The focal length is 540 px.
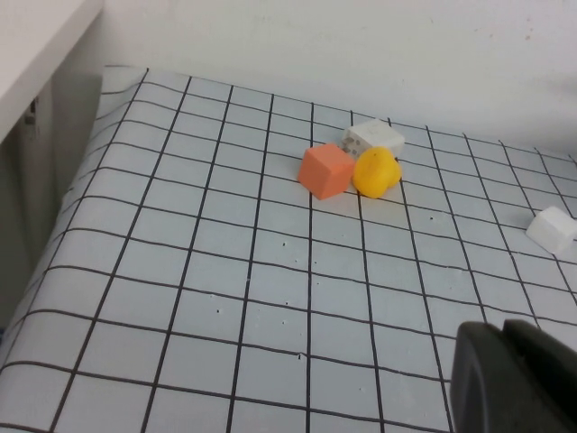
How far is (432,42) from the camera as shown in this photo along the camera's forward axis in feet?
2.153

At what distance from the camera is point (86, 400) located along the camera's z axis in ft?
1.074

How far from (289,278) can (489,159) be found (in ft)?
1.208

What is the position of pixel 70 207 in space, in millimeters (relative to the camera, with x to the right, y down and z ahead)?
(-181, -14, 463)

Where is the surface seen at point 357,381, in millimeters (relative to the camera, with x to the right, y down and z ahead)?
(51, 110, 381)

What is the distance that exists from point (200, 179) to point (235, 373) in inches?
8.45

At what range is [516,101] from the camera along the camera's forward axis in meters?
0.704

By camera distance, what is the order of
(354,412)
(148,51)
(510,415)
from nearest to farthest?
(510,415), (354,412), (148,51)

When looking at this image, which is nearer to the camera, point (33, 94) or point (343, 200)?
point (33, 94)

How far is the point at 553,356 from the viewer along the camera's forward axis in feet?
0.306

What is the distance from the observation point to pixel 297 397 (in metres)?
0.361

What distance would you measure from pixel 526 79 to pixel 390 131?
21.1 cm

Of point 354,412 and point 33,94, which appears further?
point 33,94

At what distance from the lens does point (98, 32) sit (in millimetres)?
652

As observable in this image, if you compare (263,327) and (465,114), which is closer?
(263,327)

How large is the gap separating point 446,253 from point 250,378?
0.798ft

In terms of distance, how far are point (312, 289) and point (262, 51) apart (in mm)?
348

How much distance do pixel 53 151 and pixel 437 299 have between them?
1.650 ft

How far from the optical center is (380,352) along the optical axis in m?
0.405

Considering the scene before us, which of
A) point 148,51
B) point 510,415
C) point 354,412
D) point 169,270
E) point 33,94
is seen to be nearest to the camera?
point 510,415

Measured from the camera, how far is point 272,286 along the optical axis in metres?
0.433

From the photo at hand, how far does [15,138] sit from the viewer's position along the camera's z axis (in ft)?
2.104

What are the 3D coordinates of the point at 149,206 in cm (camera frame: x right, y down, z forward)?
(-11.8, -1.5, 47.3)
